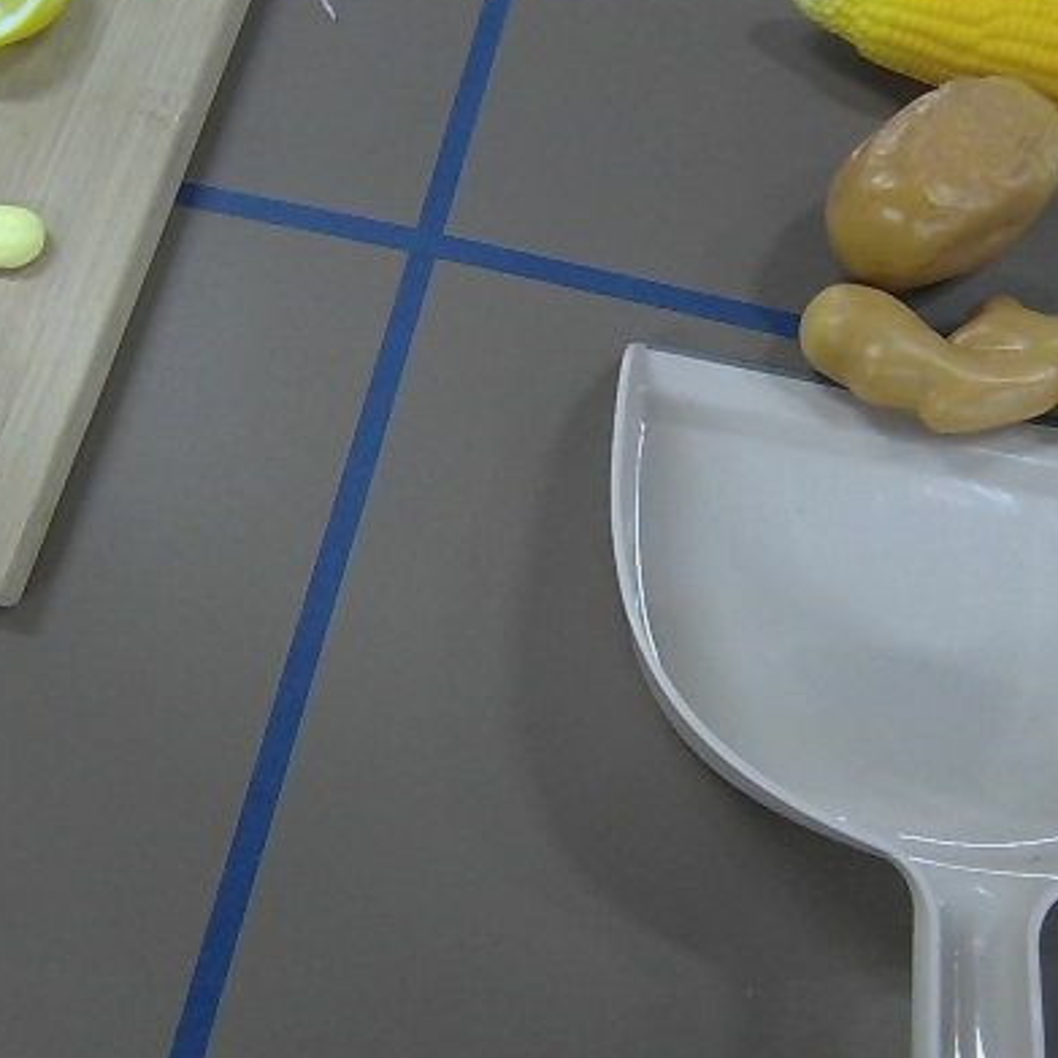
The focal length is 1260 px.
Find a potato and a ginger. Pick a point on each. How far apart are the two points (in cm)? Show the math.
Potato: at (964, 169), depth ≈ 41.3 cm
Ginger: at (1018, 361), depth ≈ 41.9 cm
Difference in the image plane ≈ 6.5 cm
Depth difference = 41.9 − 41.3 = 0.6 cm
Straight-line distance = √(difference in the image plane² + depth difference²) = √(6.5² + 0.6²) = 6.5 cm
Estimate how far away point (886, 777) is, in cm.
40.1
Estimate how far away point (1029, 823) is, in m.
0.398
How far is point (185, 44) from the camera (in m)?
0.465
